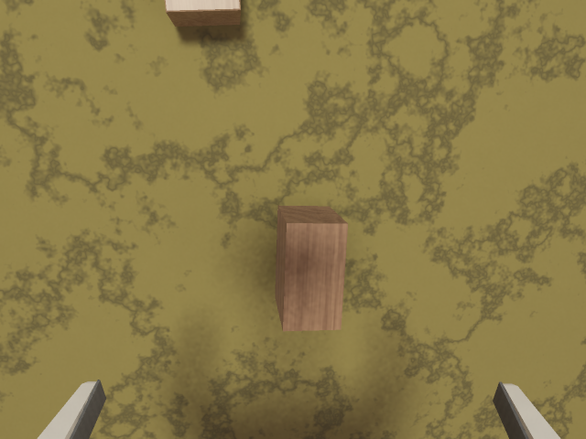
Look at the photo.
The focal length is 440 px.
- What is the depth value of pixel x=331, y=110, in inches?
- The camera is 11.0 inches from pixel x=331, y=110.
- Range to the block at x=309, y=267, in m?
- Looks like 0.248 meters.
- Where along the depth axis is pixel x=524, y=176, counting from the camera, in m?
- The camera is 0.307 meters from pixel x=524, y=176.
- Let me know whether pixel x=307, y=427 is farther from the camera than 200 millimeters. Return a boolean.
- true
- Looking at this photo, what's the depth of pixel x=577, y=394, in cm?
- 35.6 centimeters.
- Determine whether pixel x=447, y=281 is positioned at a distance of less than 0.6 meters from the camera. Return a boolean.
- true
